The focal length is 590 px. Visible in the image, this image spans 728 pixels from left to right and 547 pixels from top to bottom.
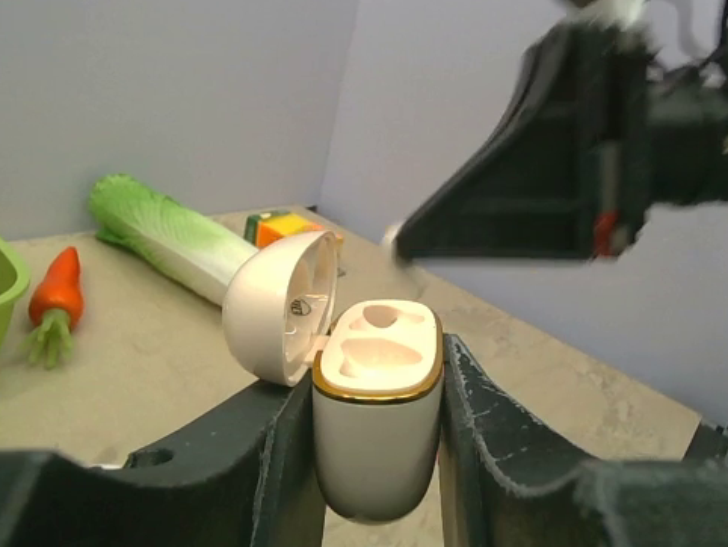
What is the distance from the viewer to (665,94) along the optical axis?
0.234 m

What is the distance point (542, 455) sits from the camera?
2.96 inches

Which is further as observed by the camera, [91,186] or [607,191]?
[91,186]

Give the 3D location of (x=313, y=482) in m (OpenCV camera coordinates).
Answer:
(-0.009, 0.037, 0.105)

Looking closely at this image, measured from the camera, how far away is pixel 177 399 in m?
0.514

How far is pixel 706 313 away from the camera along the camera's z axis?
0.689 metres

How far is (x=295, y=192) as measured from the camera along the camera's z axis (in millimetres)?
1024

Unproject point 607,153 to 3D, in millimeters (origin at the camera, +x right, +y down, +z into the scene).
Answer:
(98, -48, 227)

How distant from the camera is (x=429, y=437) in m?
0.106

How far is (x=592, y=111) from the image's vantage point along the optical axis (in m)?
0.231

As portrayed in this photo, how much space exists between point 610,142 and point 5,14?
0.624 metres

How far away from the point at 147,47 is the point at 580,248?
653 mm

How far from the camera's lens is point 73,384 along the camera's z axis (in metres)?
0.507

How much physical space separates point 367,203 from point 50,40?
20.21 inches

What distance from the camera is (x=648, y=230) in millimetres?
716

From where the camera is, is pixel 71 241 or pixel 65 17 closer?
pixel 65 17

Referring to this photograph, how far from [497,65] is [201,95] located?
0.410 m

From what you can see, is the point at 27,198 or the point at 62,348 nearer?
the point at 62,348

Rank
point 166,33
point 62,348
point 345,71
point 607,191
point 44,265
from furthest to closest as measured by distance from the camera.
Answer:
1. point 345,71
2. point 166,33
3. point 44,265
4. point 62,348
5. point 607,191

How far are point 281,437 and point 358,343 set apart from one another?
35 millimetres

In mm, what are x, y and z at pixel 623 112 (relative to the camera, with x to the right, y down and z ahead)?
(104, -65, 226)

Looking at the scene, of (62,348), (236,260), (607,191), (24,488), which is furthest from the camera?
(236,260)

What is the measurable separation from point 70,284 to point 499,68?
598 millimetres
